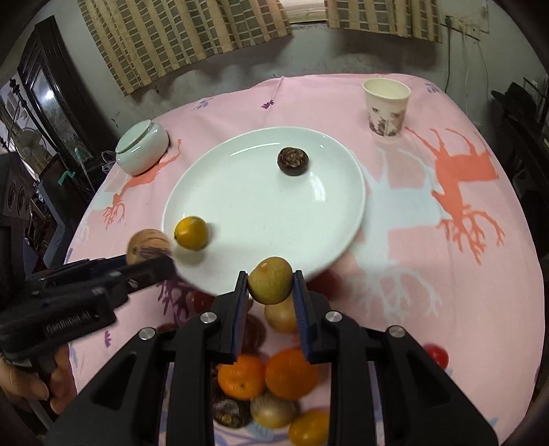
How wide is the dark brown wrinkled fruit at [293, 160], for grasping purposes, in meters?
The dark brown wrinkled fruit at [293, 160]: about 0.041 m.

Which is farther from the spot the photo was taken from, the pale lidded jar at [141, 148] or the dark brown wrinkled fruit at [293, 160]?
The farther one is the pale lidded jar.

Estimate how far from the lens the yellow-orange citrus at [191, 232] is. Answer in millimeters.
The camera is 225 mm from the yellow-orange citrus at [191, 232].

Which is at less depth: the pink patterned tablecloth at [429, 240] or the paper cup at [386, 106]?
Closer: the pink patterned tablecloth

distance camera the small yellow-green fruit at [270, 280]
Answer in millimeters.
Its depth is about 108 mm.

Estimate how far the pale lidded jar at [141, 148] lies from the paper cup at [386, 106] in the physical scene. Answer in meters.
Roughly 0.456 m in a straight line.

